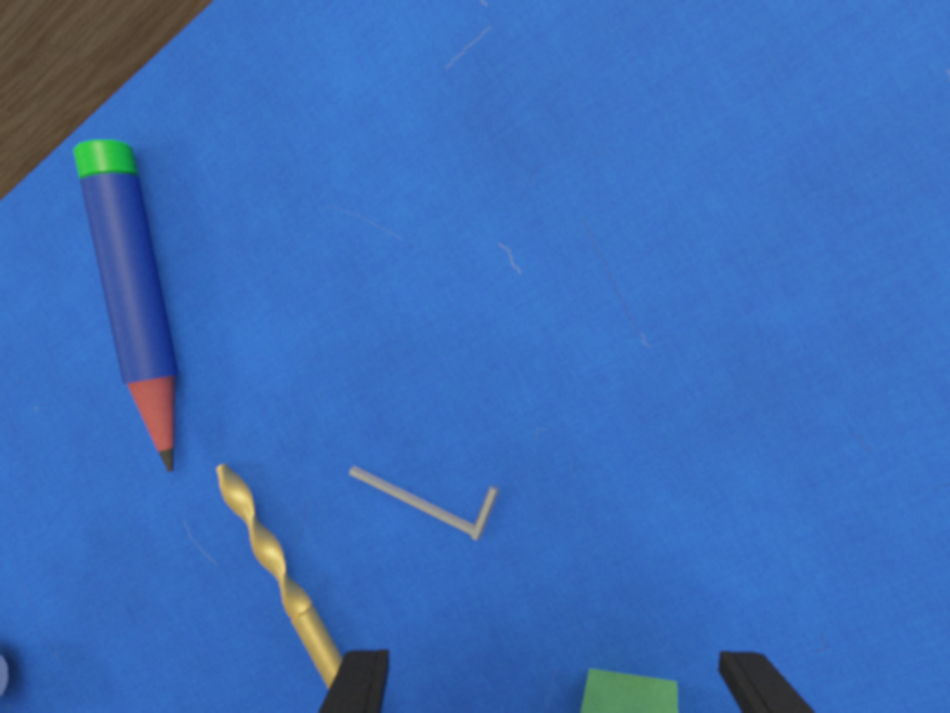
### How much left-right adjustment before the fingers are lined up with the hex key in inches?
left 1.1 inches

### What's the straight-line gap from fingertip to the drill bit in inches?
5.2 inches

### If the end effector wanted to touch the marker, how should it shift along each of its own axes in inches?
left 5.0 inches, then up 2.3 inches, then forward 4.4 inches

